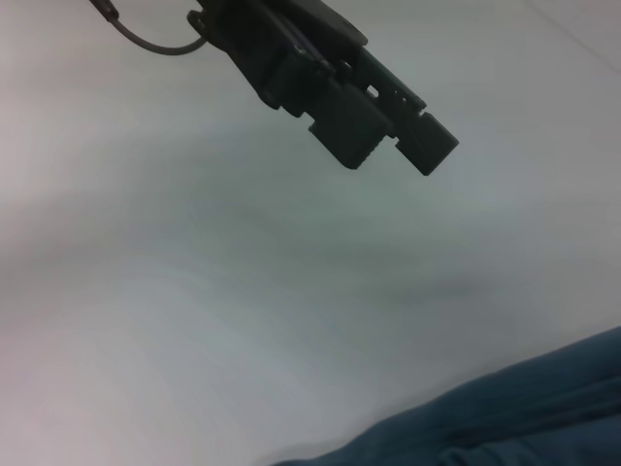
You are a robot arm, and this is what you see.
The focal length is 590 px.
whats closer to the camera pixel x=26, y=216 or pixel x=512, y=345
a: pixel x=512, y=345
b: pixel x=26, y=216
a
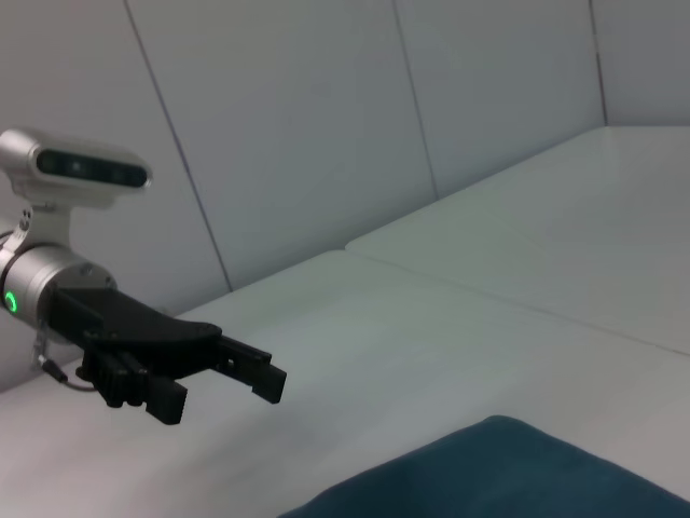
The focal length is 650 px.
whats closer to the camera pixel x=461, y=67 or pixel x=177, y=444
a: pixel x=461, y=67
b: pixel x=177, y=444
b
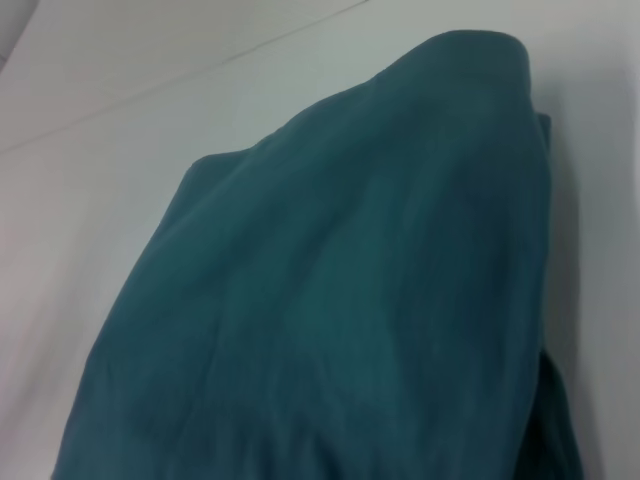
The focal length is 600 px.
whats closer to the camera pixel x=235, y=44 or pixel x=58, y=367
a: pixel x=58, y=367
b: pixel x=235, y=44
a
